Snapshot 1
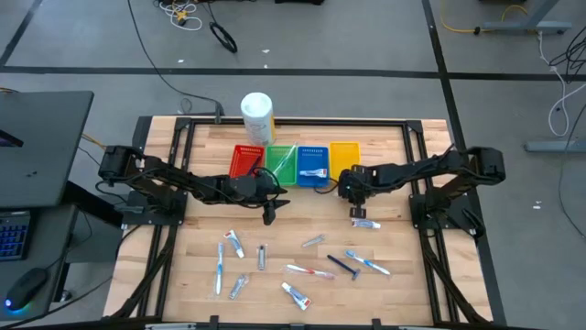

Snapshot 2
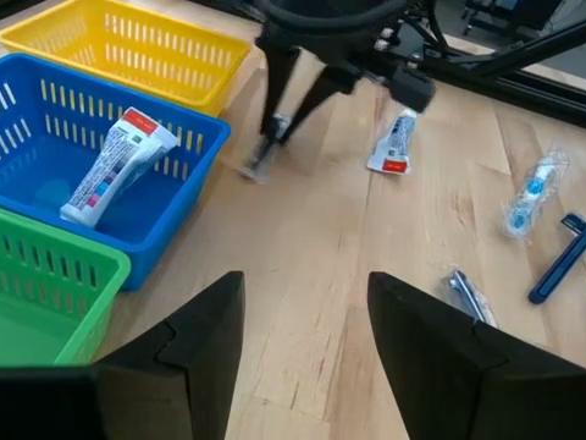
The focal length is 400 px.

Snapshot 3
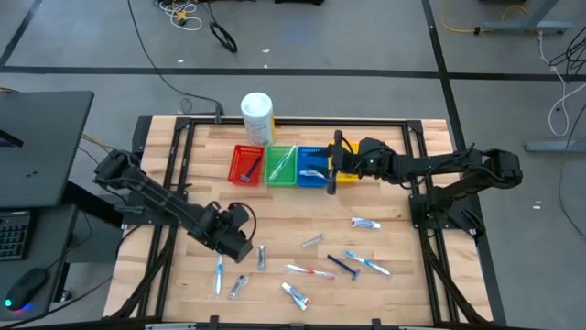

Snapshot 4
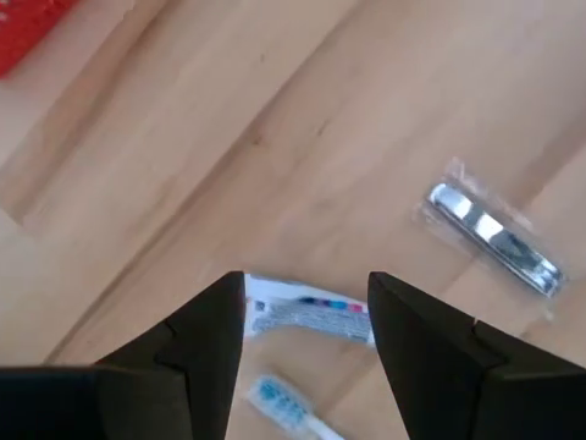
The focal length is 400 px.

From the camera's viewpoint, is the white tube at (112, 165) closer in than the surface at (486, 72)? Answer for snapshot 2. Yep.
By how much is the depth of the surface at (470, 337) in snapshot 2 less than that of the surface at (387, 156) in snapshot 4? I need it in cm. 14.5
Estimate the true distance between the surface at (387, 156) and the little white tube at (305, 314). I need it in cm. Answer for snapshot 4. 9.4
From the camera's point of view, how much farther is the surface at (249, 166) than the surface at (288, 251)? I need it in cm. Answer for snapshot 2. 4.9
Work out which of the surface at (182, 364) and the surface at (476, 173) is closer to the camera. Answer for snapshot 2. surface at (182, 364)
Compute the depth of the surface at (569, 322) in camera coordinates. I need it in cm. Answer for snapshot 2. 28.0
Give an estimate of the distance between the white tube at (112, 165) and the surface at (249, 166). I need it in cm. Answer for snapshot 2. 11.2
